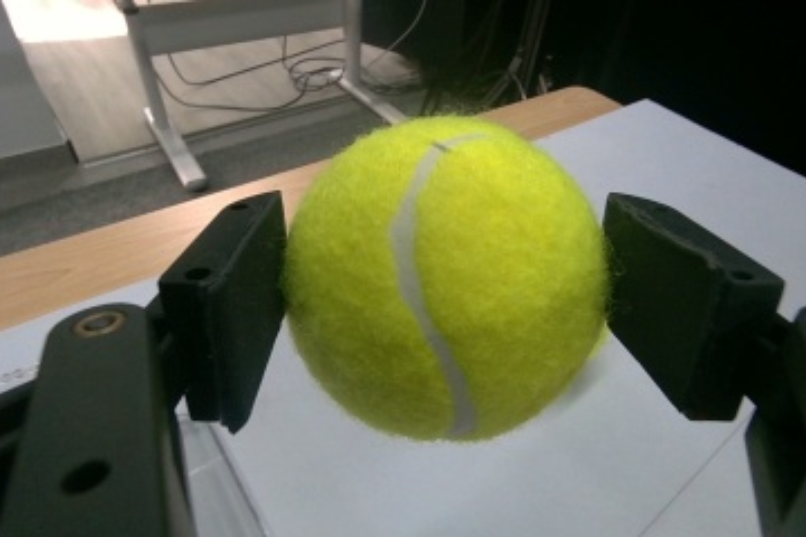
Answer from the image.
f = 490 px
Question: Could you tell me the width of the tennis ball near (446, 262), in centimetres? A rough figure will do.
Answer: It's about 7 cm across.

